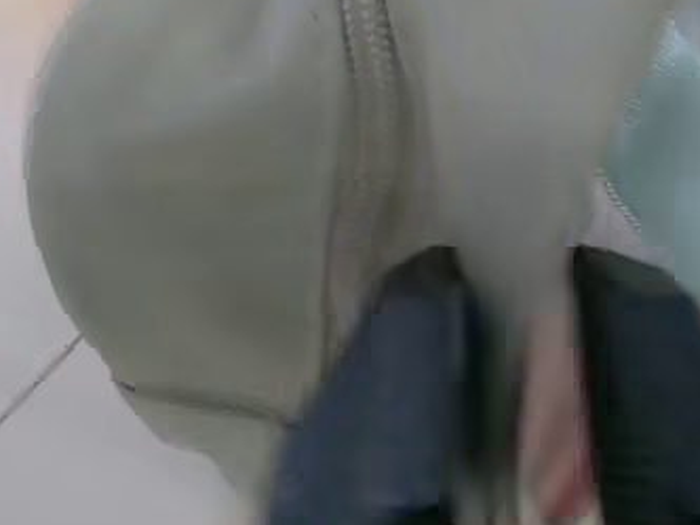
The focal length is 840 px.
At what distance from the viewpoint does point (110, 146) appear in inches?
4.17

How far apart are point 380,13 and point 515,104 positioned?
0.76 inches

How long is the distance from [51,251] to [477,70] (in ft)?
0.216

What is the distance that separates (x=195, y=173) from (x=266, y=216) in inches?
0.40

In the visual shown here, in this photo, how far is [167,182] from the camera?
107mm

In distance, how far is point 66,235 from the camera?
0.380 feet

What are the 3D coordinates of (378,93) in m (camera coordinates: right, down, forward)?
(0.003, -0.019, 0.094)

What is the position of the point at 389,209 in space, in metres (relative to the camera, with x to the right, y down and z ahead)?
(0.005, -0.006, 0.101)

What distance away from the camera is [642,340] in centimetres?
7.1

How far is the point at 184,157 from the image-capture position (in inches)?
4.09

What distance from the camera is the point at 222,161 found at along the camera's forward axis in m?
0.103

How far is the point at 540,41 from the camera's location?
8.3 cm

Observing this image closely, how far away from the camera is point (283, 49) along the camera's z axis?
0.096 metres

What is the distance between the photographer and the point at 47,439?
9.83 inches

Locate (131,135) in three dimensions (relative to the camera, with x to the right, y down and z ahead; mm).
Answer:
(-26, -16, 104)

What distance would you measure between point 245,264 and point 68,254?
2.5cm

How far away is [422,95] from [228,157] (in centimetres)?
2.6

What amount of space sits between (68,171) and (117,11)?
0.83 inches
